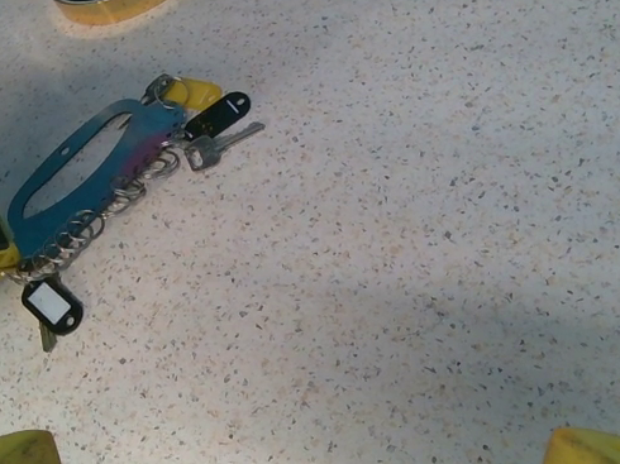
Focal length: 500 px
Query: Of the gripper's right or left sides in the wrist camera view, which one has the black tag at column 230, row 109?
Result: left
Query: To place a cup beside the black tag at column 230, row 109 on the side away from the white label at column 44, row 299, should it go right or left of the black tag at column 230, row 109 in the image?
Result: right
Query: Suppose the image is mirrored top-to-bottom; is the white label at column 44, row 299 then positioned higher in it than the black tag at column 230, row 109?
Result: yes
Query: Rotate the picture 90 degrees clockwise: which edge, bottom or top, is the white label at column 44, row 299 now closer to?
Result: top
